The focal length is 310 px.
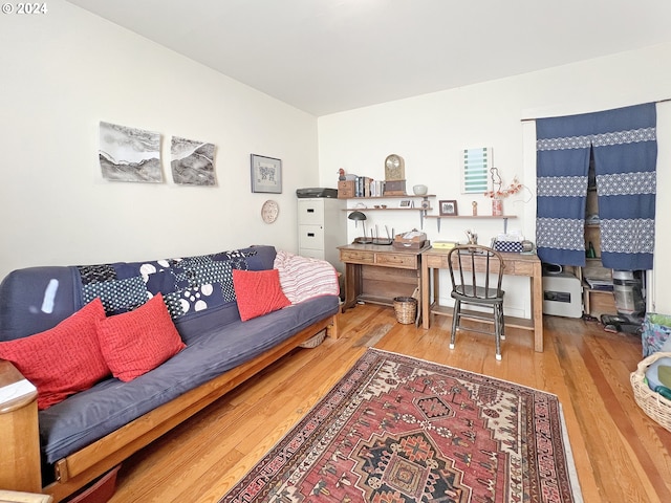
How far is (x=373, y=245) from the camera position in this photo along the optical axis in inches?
142

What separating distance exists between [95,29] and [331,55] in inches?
64.0

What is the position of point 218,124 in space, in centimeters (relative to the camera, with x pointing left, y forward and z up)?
(107, 281, 117)

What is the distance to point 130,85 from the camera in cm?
217

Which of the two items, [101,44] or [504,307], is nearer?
[101,44]

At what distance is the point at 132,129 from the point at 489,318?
3309 mm

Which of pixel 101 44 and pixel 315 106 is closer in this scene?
pixel 101 44

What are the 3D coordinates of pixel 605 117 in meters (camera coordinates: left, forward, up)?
(-2.36, 2.68, 1.17)

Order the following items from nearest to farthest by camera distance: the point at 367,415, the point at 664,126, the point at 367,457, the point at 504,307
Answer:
the point at 367,457, the point at 367,415, the point at 664,126, the point at 504,307

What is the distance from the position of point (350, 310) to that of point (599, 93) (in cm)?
315

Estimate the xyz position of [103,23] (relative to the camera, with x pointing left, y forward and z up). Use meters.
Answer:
(1.53, 2.02, 1.50)

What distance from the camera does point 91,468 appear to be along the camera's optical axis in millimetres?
1229

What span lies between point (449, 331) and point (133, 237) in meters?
2.83

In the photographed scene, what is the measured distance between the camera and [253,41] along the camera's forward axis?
2307mm

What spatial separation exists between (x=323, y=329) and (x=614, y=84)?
3.33 meters

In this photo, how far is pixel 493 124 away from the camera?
3137 mm

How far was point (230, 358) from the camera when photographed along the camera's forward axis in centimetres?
175

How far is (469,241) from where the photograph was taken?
3326mm

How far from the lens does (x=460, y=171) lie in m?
3.31

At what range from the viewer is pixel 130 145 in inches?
85.0

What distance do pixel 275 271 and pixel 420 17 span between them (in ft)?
7.12

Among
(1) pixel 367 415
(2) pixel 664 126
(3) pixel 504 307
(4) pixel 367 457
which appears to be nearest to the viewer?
(4) pixel 367 457

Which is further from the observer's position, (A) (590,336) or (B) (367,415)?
(A) (590,336)
